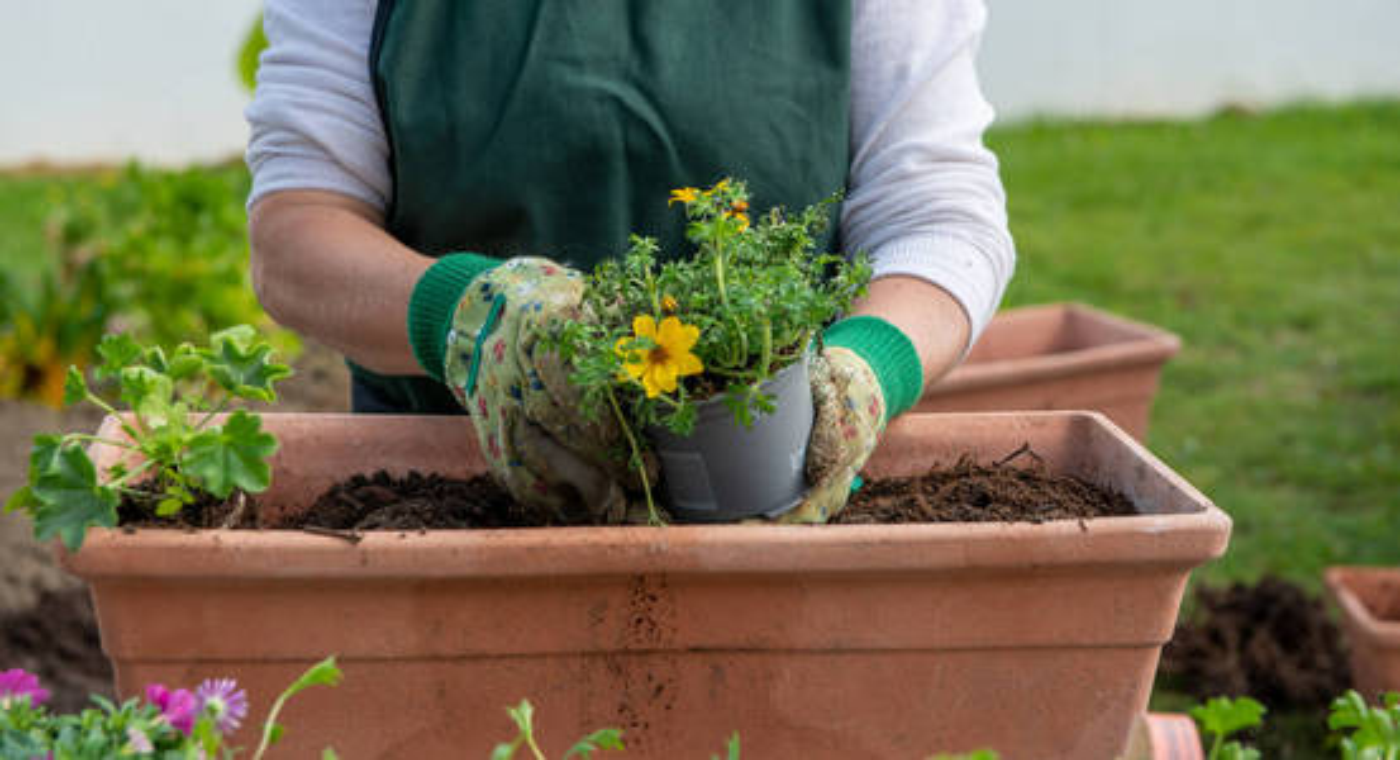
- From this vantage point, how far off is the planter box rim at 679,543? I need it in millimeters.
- Around 1150 mm.
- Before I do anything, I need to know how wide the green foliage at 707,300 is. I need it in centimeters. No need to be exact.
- Around 17 cm.
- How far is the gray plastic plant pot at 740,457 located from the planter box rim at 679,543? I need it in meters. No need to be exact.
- Around 0.08 m.
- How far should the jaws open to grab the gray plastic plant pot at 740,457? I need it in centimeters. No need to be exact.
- Around 10 cm.
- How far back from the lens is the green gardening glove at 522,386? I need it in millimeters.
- Around 1226 mm.
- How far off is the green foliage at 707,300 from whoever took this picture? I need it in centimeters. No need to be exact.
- Around 118 cm.
